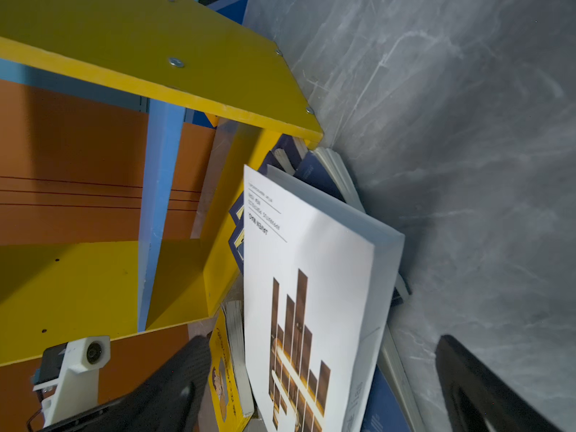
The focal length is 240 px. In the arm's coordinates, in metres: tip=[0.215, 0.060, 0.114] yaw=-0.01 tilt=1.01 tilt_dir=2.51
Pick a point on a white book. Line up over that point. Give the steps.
White book: at (323, 255)
Where the gripper would land: (446, 295)
Error right in the picture ≈ -0.040 m
Error up in the picture ≈ 0.027 m
Picture right, in the arm's axes = (cos(yaw), sin(yaw)) = (cos(-0.01), sin(-0.01)) = (1.000, -0.010)
Picture up, in the arm's axes = (-sin(yaw), cos(yaw)) = (0.010, 1.000)
Move = error right × picture right + error up × picture up = -0.040 × (1.000, -0.010) + 0.027 × (0.010, 1.000) = (-0.040, 0.027) m
New position = tip + move = (0.215, 0.060) + (-0.040, 0.027) = (0.175, 0.087) m
Distance to move = √((-0.040)² + 0.027²) = 0.048 m
Lined up already (within 0.02 m)? 0.048 ≥ 0.02, so no
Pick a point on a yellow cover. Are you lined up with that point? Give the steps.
Yellow cover: at (223, 386)
Where the gripper would land: (446, 295)
Error right in the picture ≈ -0.350 m
Error up in the picture ≈ -0.207 m
Picture right, in the arm's axes = (cos(yaw), sin(yaw)) = (cos(-0.01), sin(-0.01)) = (1.000, -0.010)
Picture up, in the arm's axes = (-sin(yaw), cos(yaw)) = (0.010, 1.000)
Move = error right × picture right + error up × picture up = -0.350 × (1.000, -0.010) + (-0.207) × (0.010, 1.000) = (-0.352, -0.203) m
New position = tip + move = (0.215, 0.060) + (-0.352, -0.203) = (-0.137, -0.143) m
Distance to move = √((-0.352)² + (-0.203)²) = 0.406 m
Lined up (within 0.02 m)? 0.406 ≥ 0.02, so no
